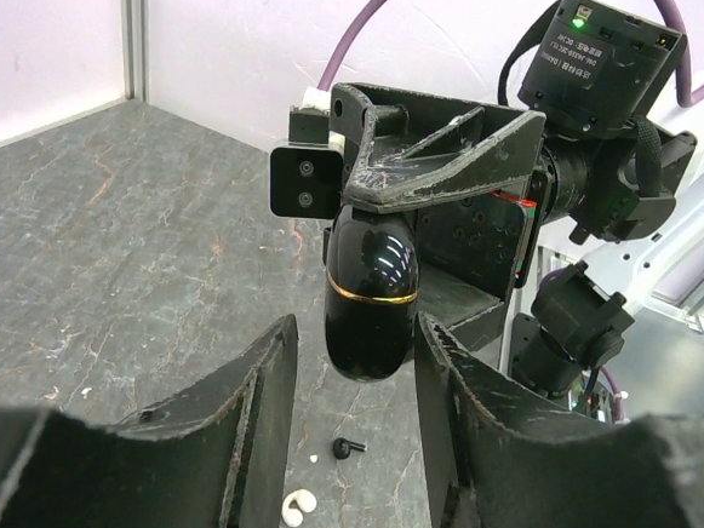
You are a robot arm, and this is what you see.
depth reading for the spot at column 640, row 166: 25.8 centimeters
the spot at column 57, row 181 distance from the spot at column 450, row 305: 61.1 centimeters
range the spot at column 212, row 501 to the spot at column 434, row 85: 72.1 centimeters
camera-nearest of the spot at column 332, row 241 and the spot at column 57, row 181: The spot at column 332, row 241
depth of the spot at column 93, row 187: 62.0 centimeters
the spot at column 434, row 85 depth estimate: 70.2 centimeters
